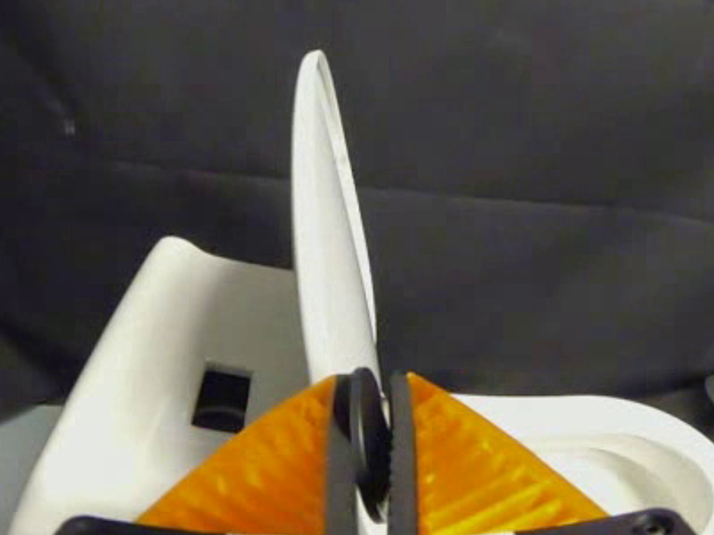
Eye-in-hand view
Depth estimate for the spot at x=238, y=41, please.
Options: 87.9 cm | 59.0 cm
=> 59.0 cm
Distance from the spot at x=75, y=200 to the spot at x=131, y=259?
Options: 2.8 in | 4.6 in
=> 4.6 in
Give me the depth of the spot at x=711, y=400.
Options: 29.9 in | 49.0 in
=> 49.0 in
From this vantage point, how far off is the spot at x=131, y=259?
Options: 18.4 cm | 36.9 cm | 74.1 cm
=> 74.1 cm
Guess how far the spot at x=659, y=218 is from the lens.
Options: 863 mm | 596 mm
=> 863 mm
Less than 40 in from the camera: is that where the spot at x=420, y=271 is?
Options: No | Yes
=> Yes
